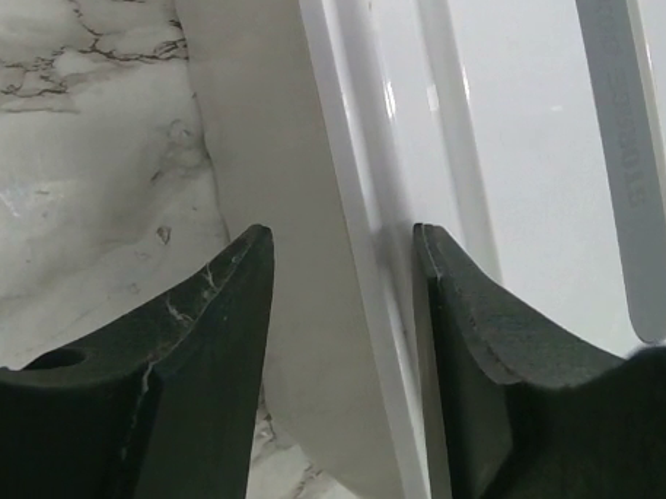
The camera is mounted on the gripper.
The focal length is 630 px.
| the lid at (483, 21) L-R distance from jaws | right: 37 mm |
| axial distance tip to the lid at (483, 21) | 57 mm |
